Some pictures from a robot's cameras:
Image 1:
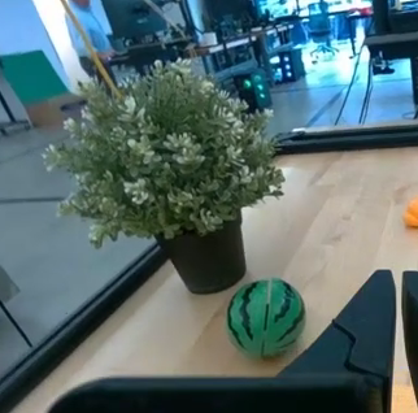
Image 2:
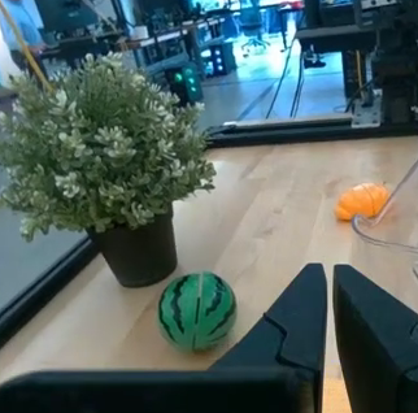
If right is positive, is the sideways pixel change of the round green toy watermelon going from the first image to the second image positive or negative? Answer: negative
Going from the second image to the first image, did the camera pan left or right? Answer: left
